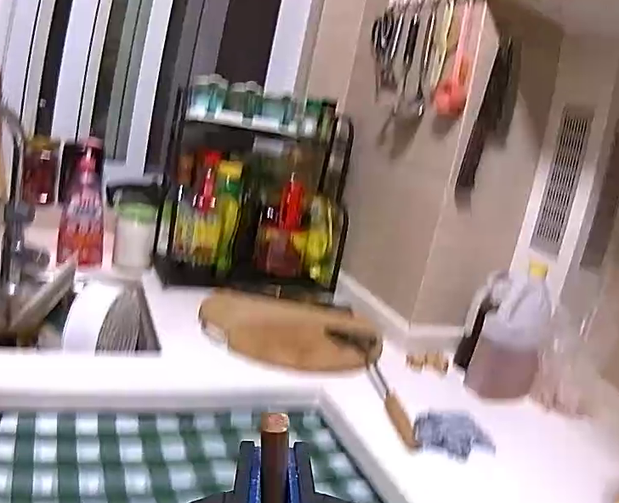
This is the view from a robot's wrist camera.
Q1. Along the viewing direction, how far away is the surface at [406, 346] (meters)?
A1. 0.977 metres

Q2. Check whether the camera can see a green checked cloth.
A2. Yes

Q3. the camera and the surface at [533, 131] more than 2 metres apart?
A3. No

